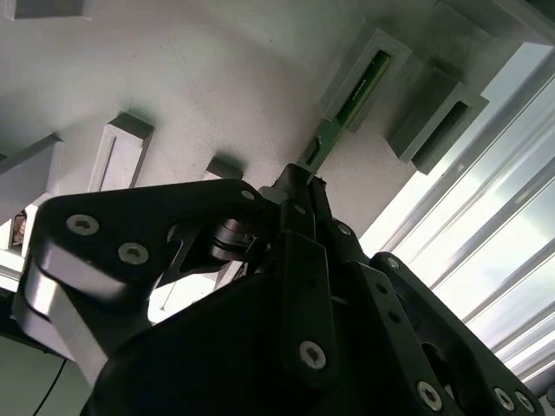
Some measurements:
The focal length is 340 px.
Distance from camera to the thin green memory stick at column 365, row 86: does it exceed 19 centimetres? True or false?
False.
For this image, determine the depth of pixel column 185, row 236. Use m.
0.098 metres.
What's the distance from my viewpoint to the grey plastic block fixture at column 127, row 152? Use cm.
15.8 centimetres.
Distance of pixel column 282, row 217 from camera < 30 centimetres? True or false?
True.
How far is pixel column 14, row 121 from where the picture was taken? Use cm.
16.3 centimetres.
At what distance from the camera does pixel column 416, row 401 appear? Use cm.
6.2 centimetres.
